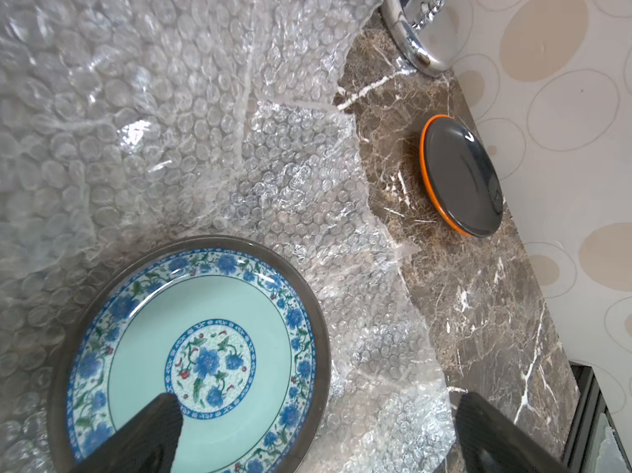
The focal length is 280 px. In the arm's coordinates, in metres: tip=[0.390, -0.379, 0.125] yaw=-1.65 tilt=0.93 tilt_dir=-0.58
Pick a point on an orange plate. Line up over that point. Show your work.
Orange plate: pixel (427, 183)
Going straight down, the gripper lands at: (228, 378)
Gap right in the image: about 0.197 m
Gap up in the image: about 0.181 m
Image right, in the arm's axes = (cos(yaw), sin(yaw)) = (cos(-1.65), sin(-1.65)) = (-0.079, -0.997)
Image up, in the arm's axes = (-sin(yaw), cos(yaw)) = (0.997, -0.079)
Move = gap right * image right + gap up * image up = 0.197 * (-0.079, -0.997) + 0.181 * (0.997, -0.079) = (0.165, -0.211) m
Goal = tip + move = (0.390, -0.379) + (0.165, -0.211) = (0.555, -0.590) m
Length of the move = sqrt(0.165^2 + (-0.211)^2) = 0.268 m
Lined up before the move (within 0.02 m)? 0.268 >= 0.02, so no
